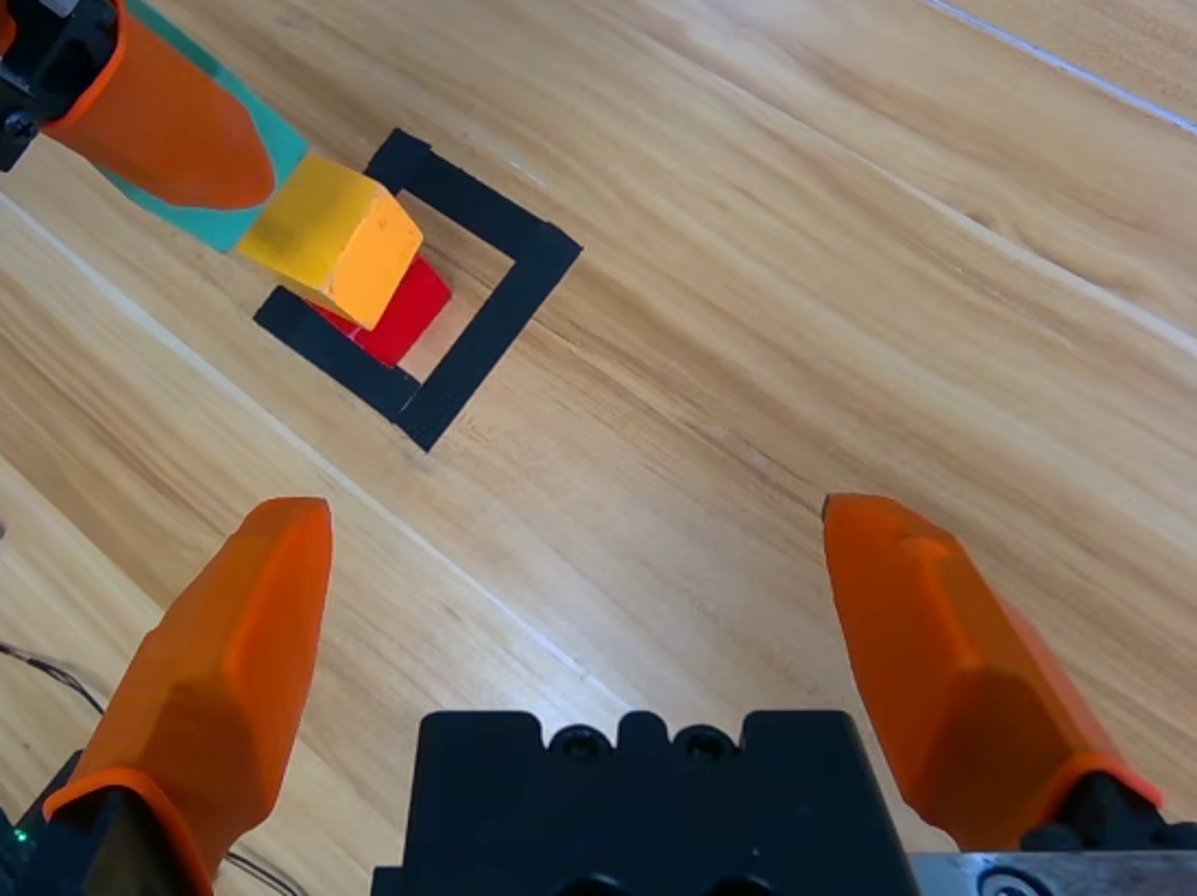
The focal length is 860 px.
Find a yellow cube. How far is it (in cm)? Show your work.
Location: (334, 232)
Edges: (302, 291), (372, 180)
Span in pixels = sqrt((372 - 302)**2 + (291 - 180)**2) = 131 px
True span ~ 4.2 cm
Distance = focal length * true span / span in pixels = 860 * 4.2 / 131 = 27.6 cm
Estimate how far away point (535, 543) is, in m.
0.326
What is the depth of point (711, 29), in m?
0.343
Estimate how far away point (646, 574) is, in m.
0.316
